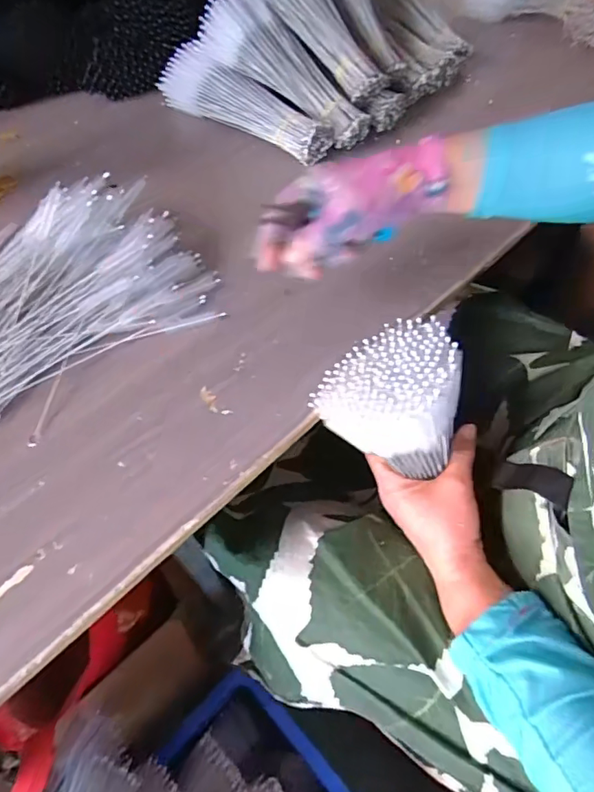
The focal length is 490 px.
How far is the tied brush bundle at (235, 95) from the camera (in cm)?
62.2
